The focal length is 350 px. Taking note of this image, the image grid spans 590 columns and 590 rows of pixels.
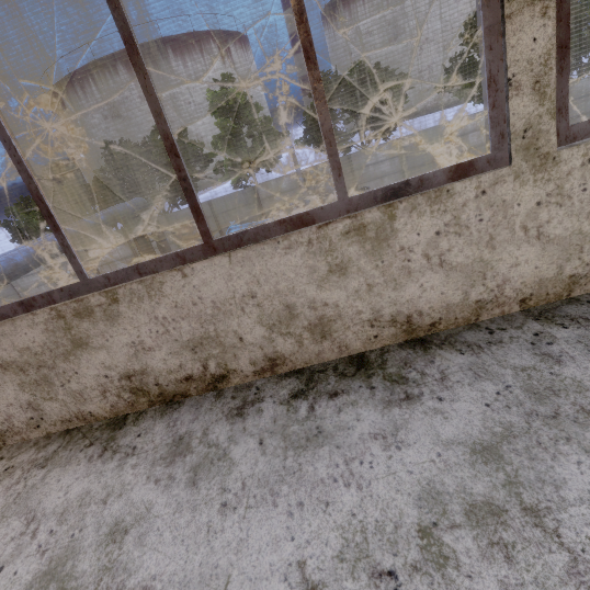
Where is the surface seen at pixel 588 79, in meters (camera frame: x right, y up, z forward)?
(15.75, 11.68, 19.63)

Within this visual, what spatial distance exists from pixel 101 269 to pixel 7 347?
2325 centimetres

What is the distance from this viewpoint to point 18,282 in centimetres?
2207

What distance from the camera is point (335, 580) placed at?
3.66 ft

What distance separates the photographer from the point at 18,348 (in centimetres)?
193

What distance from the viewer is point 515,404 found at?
1.51 m

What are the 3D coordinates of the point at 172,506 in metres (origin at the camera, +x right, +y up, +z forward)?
(-0.53, -0.90, 1.49)

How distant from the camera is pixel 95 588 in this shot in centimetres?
127

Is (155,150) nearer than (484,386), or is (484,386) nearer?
(484,386)

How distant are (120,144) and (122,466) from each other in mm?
23158

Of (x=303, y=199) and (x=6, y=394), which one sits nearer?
(x=6, y=394)

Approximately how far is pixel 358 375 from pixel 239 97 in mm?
26978

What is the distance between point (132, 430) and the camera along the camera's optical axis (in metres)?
2.01

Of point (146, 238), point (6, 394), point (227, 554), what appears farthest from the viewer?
point (146, 238)

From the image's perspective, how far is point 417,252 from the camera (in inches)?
72.9

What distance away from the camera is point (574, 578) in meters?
1.00

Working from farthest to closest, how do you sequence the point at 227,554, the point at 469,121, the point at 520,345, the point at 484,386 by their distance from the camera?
the point at 469,121 > the point at 520,345 > the point at 484,386 > the point at 227,554

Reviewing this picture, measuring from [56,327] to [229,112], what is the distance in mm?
26188

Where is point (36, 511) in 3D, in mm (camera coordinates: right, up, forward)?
(-1257, -1048, 1660)

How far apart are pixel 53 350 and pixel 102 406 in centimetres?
46

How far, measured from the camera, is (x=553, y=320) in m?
1.89

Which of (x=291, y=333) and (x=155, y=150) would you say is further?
(x=155, y=150)

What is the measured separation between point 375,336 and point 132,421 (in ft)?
5.04
